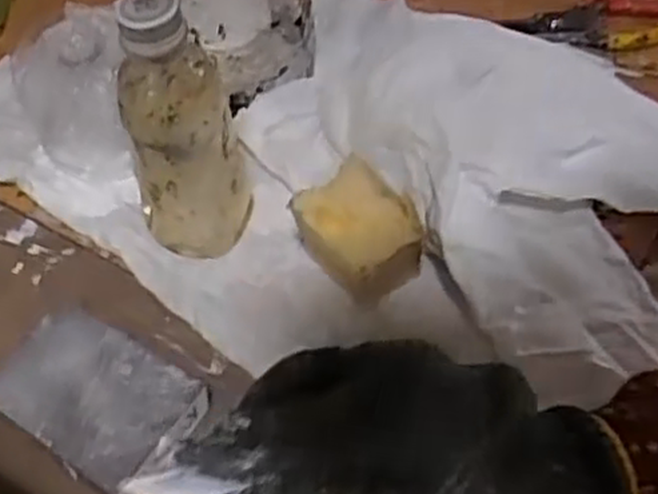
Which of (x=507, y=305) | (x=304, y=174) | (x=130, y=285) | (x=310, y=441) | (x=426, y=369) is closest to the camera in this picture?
(x=310, y=441)

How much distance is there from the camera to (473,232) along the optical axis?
1.474 feet

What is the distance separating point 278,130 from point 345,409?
0.914 ft

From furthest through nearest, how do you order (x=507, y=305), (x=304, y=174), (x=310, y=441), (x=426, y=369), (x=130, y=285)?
(x=304, y=174) → (x=130, y=285) → (x=507, y=305) → (x=426, y=369) → (x=310, y=441)

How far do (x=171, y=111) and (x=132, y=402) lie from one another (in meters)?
0.14

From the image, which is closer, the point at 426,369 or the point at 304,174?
the point at 426,369

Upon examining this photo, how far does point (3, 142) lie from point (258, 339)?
23.6 centimetres

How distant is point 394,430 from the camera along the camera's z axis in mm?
277

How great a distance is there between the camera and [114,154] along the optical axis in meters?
0.53

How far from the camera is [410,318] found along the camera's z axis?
47.0cm

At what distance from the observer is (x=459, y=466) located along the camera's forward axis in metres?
0.27

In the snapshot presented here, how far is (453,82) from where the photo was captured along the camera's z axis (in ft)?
1.59

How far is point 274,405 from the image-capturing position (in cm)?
28.6

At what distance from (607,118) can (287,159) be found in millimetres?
188

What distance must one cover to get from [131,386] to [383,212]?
152mm

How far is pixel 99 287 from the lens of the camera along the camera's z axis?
0.48 m

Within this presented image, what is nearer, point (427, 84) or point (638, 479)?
point (638, 479)

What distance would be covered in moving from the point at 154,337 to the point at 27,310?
0.08 metres

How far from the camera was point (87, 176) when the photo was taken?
52.9 cm

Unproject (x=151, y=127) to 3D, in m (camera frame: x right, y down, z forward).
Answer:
(-0.088, -0.059, 0.407)

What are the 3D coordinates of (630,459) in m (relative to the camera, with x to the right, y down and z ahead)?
(0.101, 0.072, 0.304)

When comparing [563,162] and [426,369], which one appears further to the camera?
[563,162]

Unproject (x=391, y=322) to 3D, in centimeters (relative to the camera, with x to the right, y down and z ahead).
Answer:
(3.3, 4.1, 46.8)
